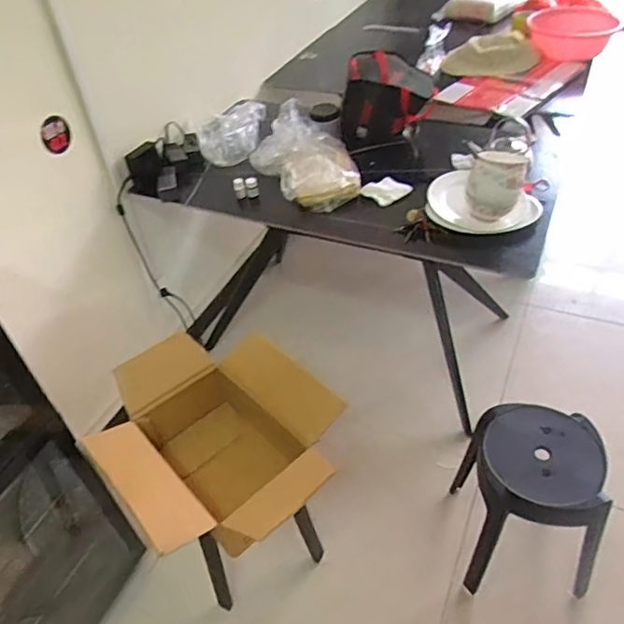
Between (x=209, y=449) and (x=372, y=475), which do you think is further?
(x=372, y=475)

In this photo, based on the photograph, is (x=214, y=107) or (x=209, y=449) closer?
(x=209, y=449)

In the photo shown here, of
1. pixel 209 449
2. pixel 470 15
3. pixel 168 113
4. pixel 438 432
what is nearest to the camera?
pixel 209 449

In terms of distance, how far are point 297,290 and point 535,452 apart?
91.2 cm

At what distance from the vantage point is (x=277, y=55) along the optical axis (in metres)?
2.176

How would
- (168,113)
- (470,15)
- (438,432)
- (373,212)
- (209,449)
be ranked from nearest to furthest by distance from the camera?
1. (209,449)
2. (373,212)
3. (438,432)
4. (168,113)
5. (470,15)

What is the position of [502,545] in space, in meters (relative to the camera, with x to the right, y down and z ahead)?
(0.517, 0.634, 1.505)

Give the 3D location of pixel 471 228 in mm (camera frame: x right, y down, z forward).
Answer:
(380, -199, 1320)

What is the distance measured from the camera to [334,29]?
7.880 feet

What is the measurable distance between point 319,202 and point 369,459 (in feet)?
2.483

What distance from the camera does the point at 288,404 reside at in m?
1.170

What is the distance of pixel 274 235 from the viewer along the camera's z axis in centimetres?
193.7

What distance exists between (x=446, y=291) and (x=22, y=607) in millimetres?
1527

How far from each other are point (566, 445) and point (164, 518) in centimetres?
86.8

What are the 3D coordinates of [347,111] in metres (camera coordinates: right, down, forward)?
(0.107, -0.614, 1.695)

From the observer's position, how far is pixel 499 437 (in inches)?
49.45

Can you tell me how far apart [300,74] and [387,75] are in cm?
80.8

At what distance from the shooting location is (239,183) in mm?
1558

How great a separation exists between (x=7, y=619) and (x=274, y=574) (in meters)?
0.661

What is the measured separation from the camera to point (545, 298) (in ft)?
6.689

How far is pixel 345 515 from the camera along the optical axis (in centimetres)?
155.2

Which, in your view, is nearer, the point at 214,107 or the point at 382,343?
the point at 382,343

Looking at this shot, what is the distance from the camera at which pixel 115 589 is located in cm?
147.3
